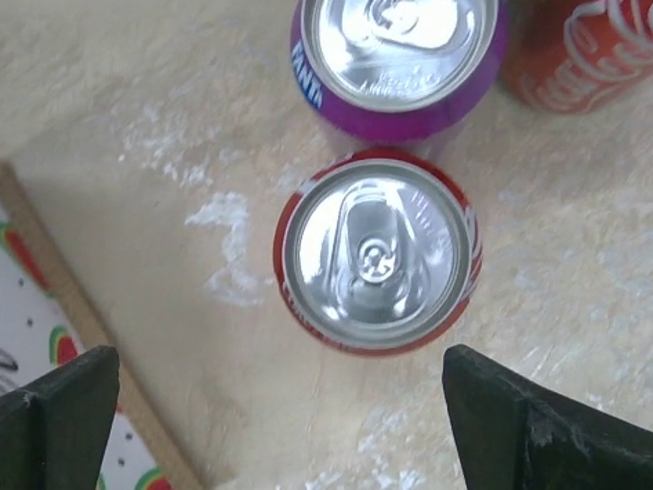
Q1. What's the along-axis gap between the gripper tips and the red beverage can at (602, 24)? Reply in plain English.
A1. Counting only the direction the gripper points, the red beverage can at (602, 24) is ahead of the jaw tips by 0.084m.

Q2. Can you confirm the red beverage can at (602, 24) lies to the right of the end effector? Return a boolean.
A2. true

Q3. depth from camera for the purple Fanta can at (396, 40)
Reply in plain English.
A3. The distance between the camera and the purple Fanta can at (396, 40) comes out to 0.151m.

